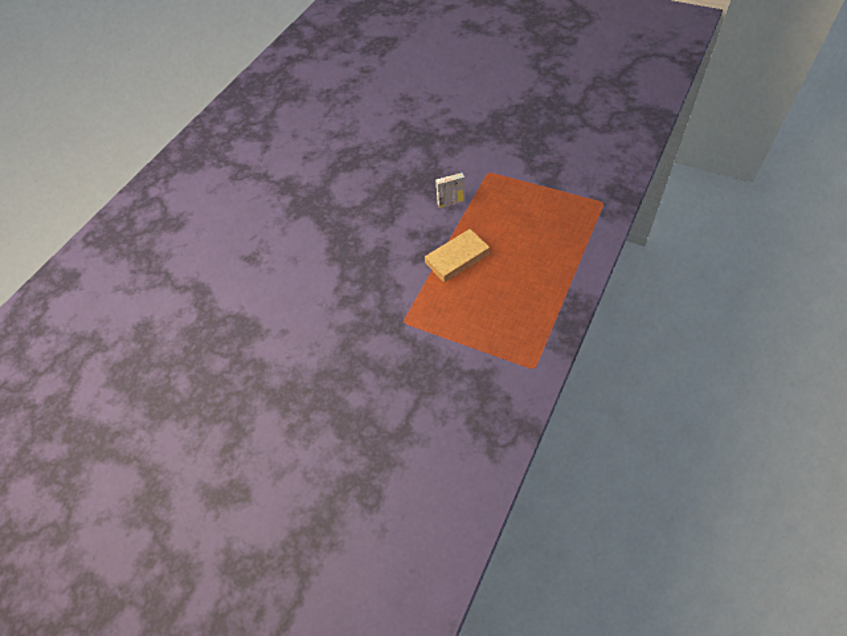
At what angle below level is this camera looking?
56°
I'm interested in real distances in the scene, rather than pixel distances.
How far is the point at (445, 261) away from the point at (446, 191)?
0.17m
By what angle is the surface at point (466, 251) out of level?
1°
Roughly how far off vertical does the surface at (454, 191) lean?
0°
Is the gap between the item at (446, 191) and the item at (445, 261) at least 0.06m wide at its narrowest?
Yes
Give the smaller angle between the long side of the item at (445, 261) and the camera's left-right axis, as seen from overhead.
36°
